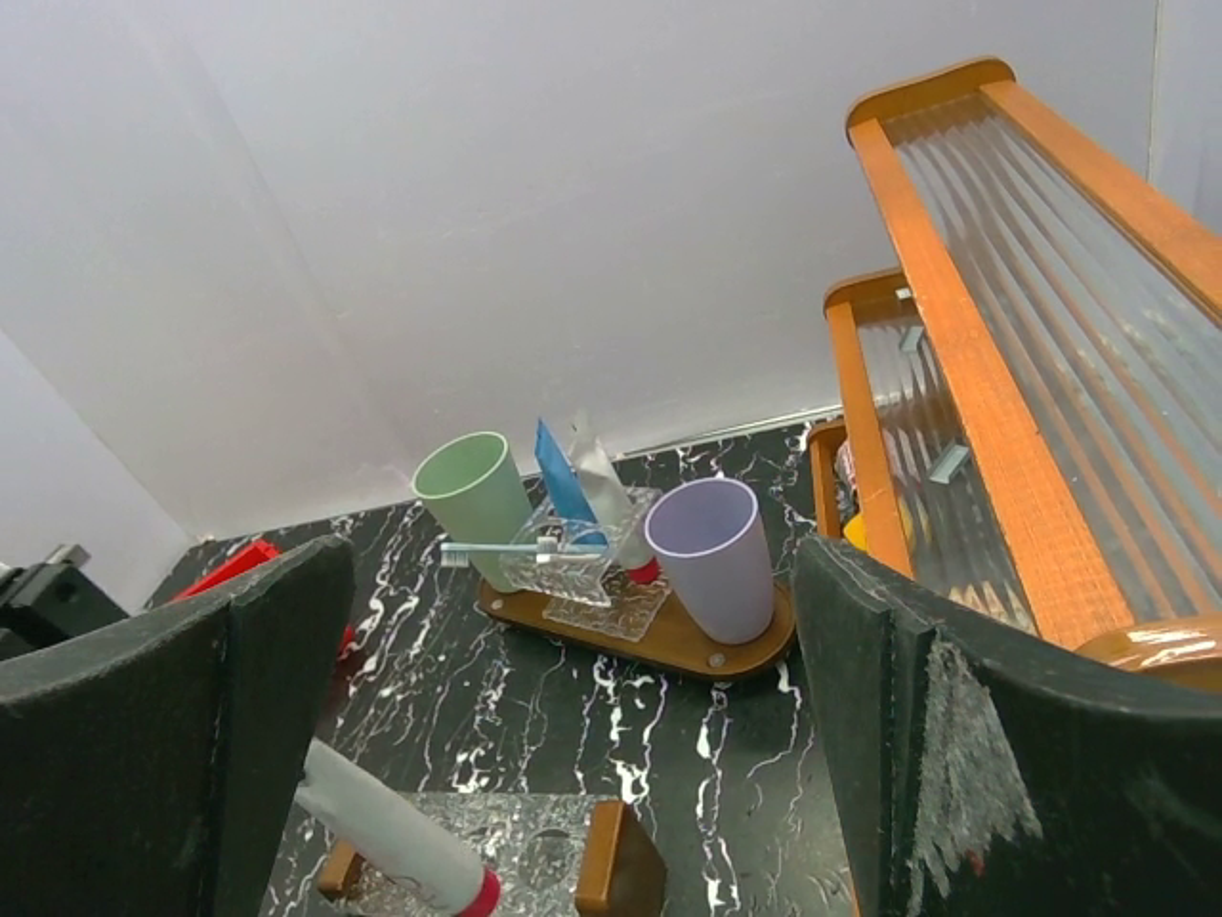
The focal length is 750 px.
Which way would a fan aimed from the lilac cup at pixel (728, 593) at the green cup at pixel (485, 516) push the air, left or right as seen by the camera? Left.
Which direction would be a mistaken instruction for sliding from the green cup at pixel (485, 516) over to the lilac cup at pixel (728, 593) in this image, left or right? Left.
